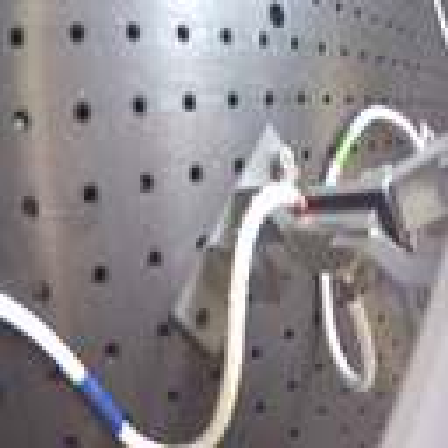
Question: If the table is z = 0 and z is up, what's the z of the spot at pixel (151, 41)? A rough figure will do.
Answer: Approximately 0 cm.

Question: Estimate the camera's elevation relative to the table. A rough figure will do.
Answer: Approximately 14 cm.

